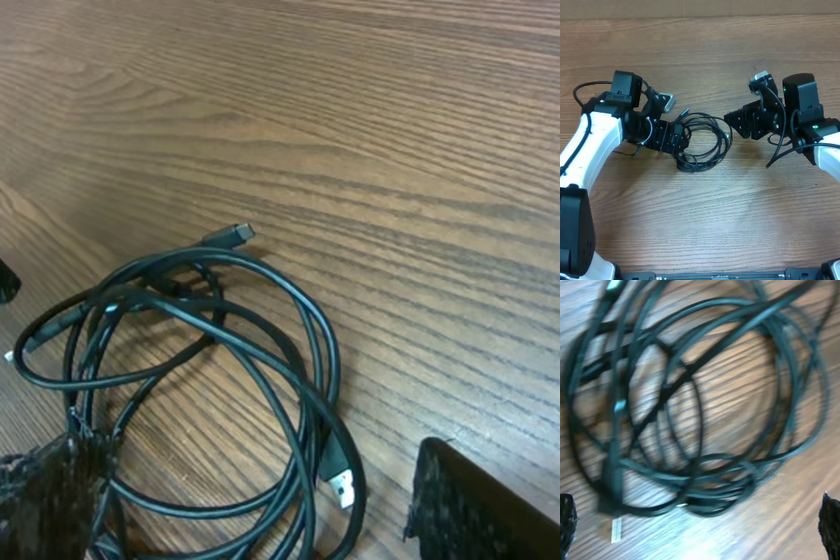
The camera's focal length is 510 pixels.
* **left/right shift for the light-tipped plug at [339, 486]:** Right: 3.2 cm.
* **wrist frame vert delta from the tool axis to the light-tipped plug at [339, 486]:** Down: 9.4 cm.
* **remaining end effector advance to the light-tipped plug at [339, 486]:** 8.3 cm.
